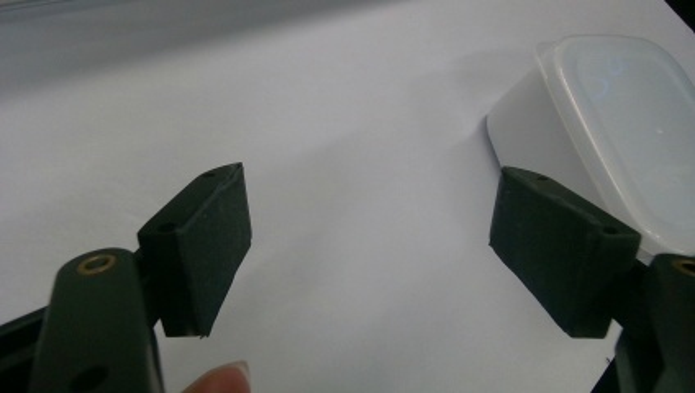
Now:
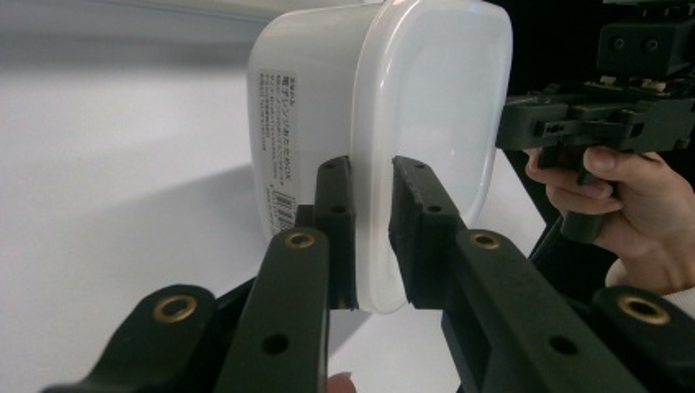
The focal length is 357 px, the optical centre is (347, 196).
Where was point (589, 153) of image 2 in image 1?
out of view
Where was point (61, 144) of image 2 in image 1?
[240, 98]
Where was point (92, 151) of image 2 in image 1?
[261, 99]
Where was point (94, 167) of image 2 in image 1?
[265, 113]
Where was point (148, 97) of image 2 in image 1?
[293, 46]
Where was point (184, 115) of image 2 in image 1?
[324, 57]
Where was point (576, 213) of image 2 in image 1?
out of view
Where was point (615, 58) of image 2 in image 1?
out of view
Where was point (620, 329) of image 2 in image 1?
on the gripper
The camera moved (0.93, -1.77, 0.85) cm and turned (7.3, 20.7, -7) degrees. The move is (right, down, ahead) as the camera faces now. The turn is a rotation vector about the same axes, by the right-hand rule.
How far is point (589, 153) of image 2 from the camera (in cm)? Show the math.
In image 1: out of view, so can't triangulate
Estimated depth ≈ 21.3 cm
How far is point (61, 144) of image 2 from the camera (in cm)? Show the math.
In image 1: (240, 98)
Lens distortion: small
With the camera's turn undone = (240, 98) rotated by (-7.3, -20.7, 7) degrees = (95, 109)
Shift in y = 109 - 144 = -35 px
Pixels from centre = 109 - 196 = -87 px
Depth = (focal length · move down - pixels from centre · move ahead) / shift = (357 · (-1.77) - (-87) · 0.85) / (-35) = (-631.89 - (-73.95)) / (-35) = -557.94 / (-35) = 15.9 cm
